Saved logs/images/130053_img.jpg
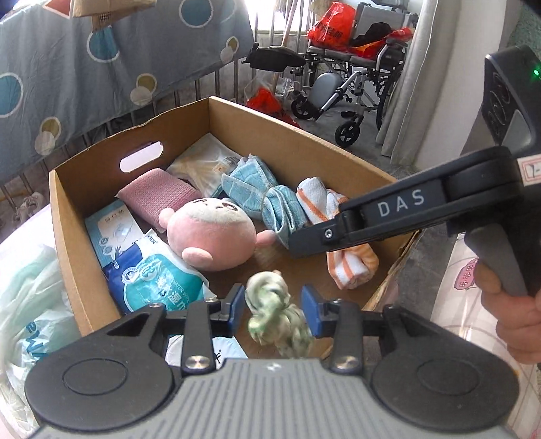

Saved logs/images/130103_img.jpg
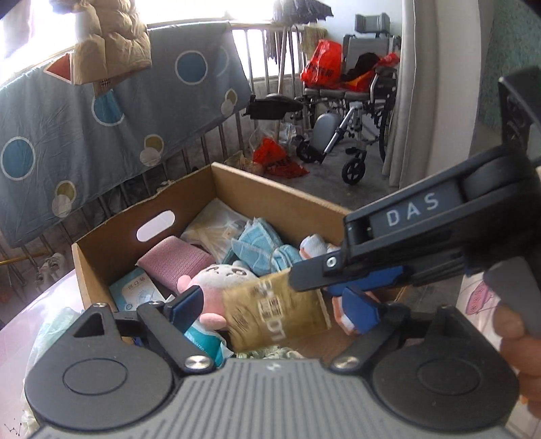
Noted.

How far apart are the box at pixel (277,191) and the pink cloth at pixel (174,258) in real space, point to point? About 187 mm
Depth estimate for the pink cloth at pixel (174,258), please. About 365 mm
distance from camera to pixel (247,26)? About 1280 mm
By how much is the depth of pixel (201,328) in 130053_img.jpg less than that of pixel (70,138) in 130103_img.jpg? 815 mm
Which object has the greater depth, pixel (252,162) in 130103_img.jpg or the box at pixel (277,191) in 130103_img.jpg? Pixel (252,162) in 130103_img.jpg
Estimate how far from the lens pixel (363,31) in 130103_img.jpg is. About 1353 mm
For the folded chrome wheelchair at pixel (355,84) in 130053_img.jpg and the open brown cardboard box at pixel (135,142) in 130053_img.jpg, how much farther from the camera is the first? About 737 mm
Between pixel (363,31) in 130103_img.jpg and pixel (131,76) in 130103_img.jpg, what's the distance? About 1614 mm
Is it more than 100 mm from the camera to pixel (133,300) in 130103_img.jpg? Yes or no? Yes
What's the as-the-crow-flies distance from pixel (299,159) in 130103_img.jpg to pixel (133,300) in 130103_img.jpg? About 1510 mm
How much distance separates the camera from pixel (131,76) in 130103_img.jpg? About 904 mm
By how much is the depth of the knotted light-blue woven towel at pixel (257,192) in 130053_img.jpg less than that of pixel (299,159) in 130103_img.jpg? 1357 mm
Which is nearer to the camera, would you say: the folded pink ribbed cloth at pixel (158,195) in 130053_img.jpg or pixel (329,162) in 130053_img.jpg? Pixel (329,162) in 130053_img.jpg
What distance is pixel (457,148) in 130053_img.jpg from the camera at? About 1033 mm
